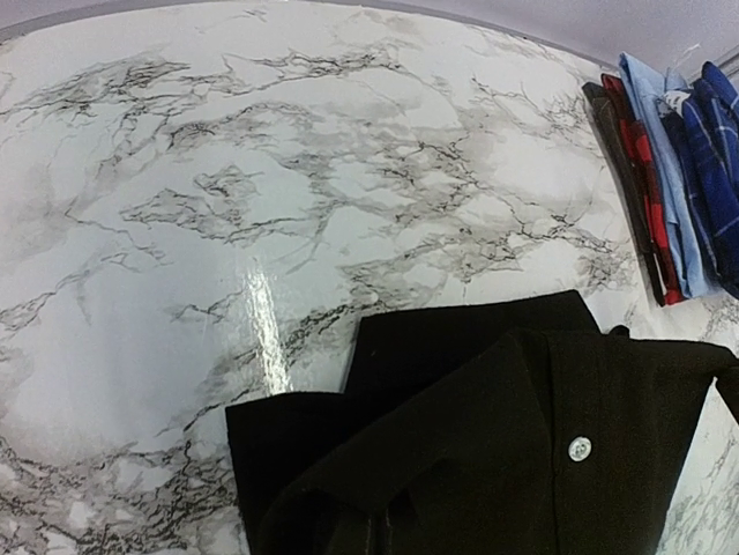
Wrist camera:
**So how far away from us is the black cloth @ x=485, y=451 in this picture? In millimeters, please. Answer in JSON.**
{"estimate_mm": 141}

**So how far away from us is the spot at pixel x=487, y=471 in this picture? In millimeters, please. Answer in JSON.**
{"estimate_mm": 141}

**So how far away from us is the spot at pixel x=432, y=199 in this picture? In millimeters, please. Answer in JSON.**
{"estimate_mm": 224}

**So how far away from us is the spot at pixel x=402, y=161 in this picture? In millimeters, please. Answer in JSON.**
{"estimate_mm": 223}

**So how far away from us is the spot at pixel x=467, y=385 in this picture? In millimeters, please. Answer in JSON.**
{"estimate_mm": 154}

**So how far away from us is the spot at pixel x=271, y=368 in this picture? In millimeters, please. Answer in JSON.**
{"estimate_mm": 172}

